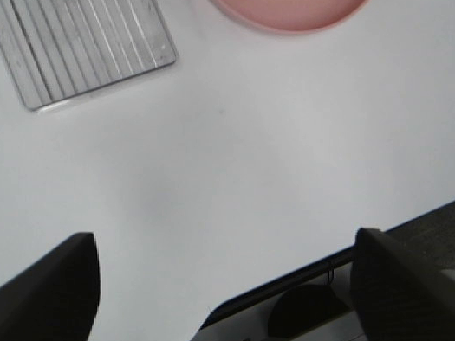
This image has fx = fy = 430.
Query: sideways offset the plate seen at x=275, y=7 vs gripper
Use millimeters.
Result: right: 56
Query: How much more forward travel do the fingers need to be level with the plate? Use millimeters.
Result: 351
